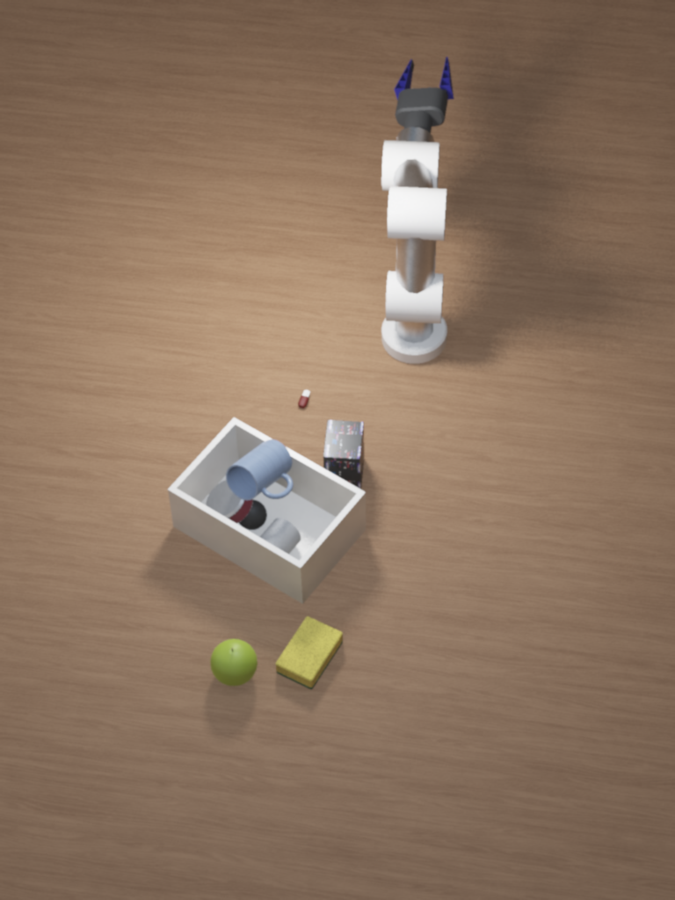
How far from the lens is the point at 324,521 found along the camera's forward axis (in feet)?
13.641

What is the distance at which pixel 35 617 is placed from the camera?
405.0 centimetres

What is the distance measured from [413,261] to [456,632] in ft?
2.369

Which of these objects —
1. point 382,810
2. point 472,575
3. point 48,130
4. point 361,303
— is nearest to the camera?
point 382,810

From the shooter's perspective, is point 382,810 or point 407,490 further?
point 407,490

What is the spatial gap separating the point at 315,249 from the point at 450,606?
2.965ft

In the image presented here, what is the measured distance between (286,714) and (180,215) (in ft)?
3.969

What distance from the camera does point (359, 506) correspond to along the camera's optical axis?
160.01 inches

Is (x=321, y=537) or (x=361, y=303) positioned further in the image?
(x=361, y=303)

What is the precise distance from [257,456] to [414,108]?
816 millimetres

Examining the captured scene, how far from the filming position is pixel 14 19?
4.987 m

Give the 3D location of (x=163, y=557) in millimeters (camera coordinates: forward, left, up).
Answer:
(4121, 323, -199)

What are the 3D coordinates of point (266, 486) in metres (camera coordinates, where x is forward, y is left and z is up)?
(4.063, 0.129, -0.067)

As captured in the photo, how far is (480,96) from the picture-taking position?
481.3cm

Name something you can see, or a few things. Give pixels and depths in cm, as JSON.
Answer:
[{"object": "sponge", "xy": [309, 652], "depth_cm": 395.6}, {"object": "can", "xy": [228, 503], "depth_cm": 409.2}]

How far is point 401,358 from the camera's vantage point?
14.339 feet

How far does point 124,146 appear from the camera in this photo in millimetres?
4747

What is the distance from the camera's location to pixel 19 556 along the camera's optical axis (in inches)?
162.58
